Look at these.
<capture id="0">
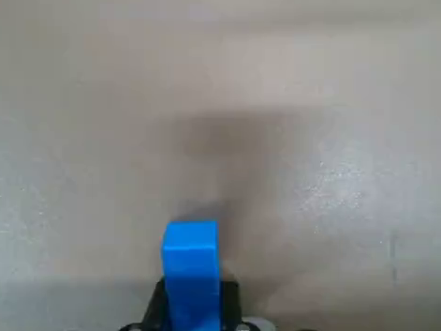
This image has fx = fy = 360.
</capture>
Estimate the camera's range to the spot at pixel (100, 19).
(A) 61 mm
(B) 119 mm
(B) 119 mm
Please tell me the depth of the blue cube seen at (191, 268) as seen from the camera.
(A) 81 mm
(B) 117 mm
(B) 117 mm
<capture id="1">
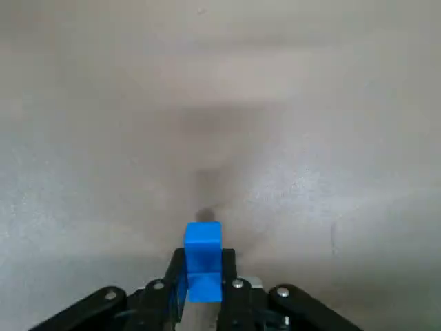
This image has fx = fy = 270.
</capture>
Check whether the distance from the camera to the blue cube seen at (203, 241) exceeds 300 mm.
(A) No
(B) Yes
(A) No
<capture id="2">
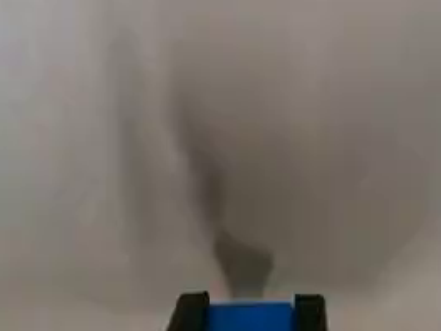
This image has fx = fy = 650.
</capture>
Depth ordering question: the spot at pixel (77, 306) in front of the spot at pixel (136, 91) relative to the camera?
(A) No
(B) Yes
(A) No
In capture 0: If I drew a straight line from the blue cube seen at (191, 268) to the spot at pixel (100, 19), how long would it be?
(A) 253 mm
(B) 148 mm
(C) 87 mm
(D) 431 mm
(C) 87 mm
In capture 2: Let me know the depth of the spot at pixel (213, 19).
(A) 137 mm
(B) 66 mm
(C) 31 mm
(A) 137 mm
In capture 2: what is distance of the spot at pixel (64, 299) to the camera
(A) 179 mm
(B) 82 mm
(A) 179 mm
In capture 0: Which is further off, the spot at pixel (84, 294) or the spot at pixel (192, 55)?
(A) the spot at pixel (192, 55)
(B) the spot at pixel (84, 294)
(B) the spot at pixel (84, 294)
